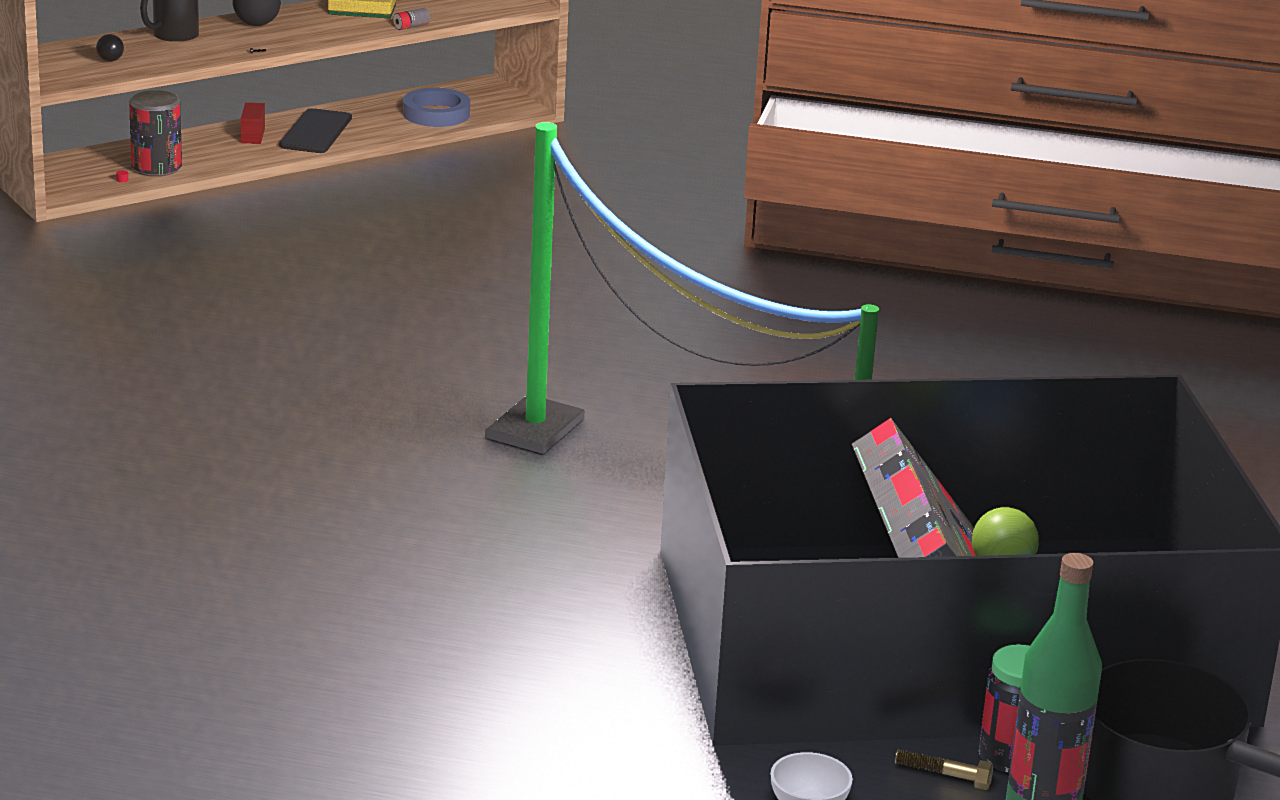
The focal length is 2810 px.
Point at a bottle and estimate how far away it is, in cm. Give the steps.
Pixel: (1058, 697)
Endpoints: (1023, 673), (1099, 684)
Apparent span = √((1099 − 1023)² + (684 − 673)²) = 77 px
Physical span ≈ 7.5 cm
Distance = focal length × physical span ÷ apparent span = 2810 × 7.5 ÷ 77 = 273.7 cm
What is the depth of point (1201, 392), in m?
3.716
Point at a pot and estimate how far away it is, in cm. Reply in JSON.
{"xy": [1172, 722], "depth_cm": 297.2}
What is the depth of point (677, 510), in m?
3.147
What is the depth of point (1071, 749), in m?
2.771
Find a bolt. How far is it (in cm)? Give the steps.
Pixel: (949, 767)
Endpoints: (896, 755), (991, 777)
Apparent span = √((991 − 896)² + (777 − 755)²) = 98 px
Physical span ≈ 10.0 cm
Distance = focal length × physical span ÷ apparent span = 2810 × 10.0 ÷ 98 = 286.7 cm
